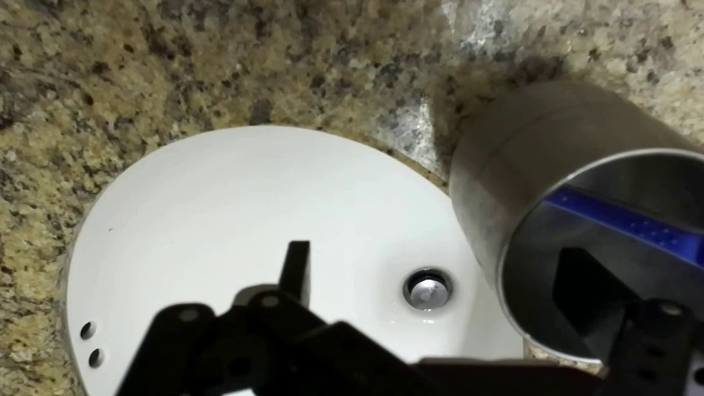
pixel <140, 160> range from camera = 25.5 cm.
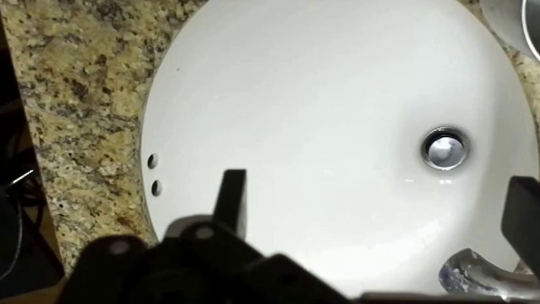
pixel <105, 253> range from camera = 10.6 cm.
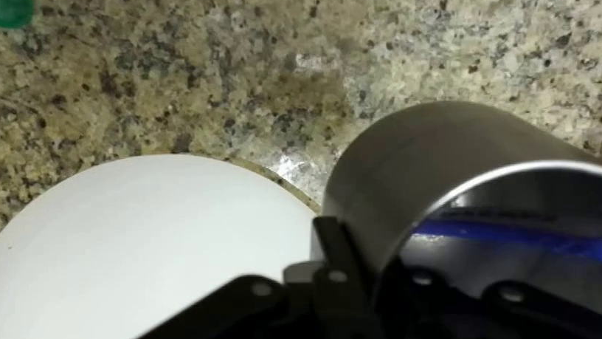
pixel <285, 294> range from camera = 12.2 cm.
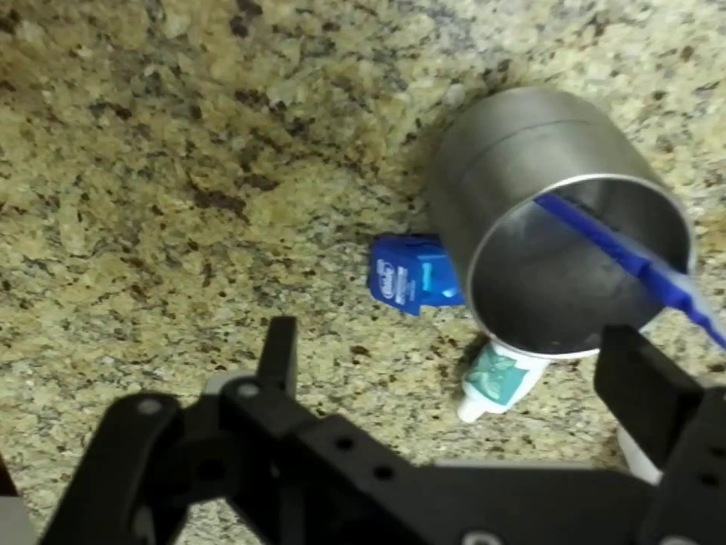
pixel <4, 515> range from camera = 175.7 cm.
